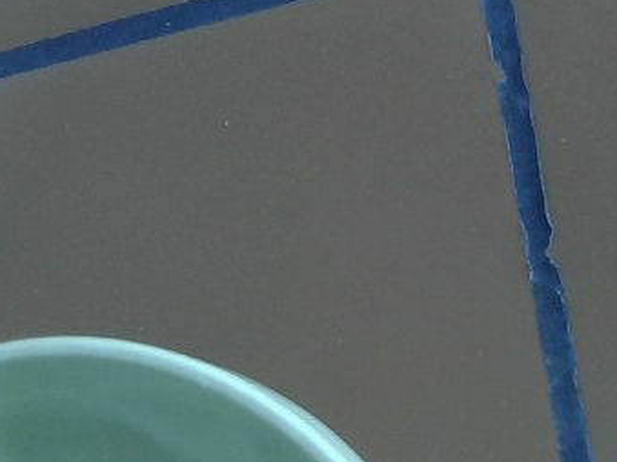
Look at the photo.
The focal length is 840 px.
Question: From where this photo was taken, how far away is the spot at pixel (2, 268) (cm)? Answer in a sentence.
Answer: In this image, the depth of the spot at pixel (2, 268) is roughly 33.2 cm.

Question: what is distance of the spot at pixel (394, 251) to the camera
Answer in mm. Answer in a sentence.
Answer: The spot at pixel (394, 251) has a depth from the camera of 278 mm.

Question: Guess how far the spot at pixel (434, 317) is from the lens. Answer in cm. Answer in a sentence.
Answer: Seen from the camera, the spot at pixel (434, 317) lies at a depth of 27.3 cm.

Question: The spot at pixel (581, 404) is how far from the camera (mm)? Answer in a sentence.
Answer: Measured from the camera, the spot at pixel (581, 404) is 257 mm away.

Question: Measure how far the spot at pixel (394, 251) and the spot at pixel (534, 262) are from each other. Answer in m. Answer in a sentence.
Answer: Taking depth into account, the spot at pixel (394, 251) and the spot at pixel (534, 262) are 0.046 m apart.

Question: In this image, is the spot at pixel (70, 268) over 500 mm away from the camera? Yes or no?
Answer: no

